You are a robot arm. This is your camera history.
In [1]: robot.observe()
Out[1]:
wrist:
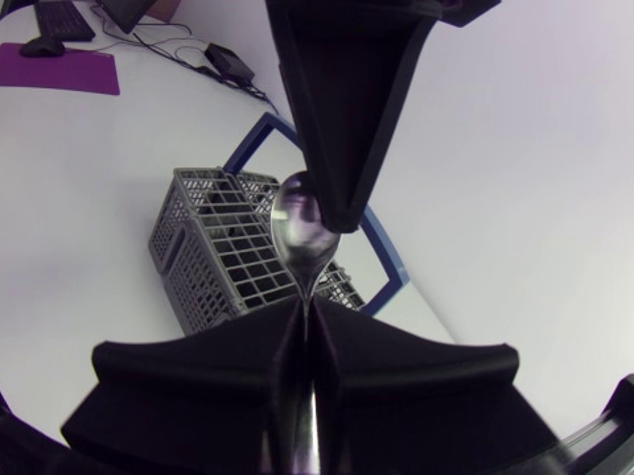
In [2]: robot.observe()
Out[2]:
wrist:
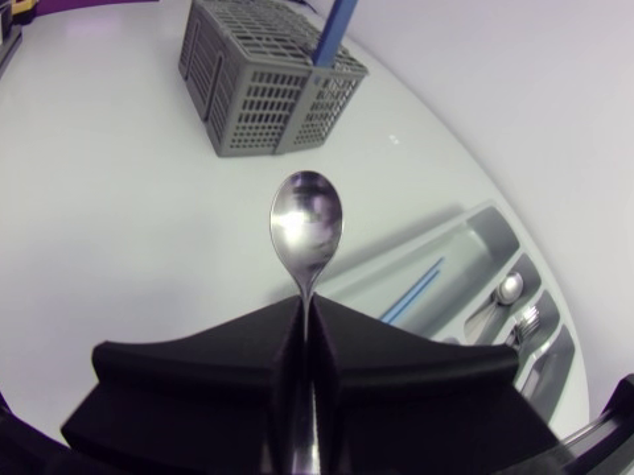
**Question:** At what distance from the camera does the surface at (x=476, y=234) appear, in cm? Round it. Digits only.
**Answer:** 41

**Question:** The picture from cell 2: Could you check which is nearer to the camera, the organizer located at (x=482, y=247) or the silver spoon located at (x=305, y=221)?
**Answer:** silver spoon

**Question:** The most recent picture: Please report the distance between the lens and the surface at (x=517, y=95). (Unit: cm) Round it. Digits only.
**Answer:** 50

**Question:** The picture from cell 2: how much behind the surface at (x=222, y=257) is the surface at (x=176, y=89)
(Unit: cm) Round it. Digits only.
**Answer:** 9

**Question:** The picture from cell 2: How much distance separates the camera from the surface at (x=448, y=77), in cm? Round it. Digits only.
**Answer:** 61

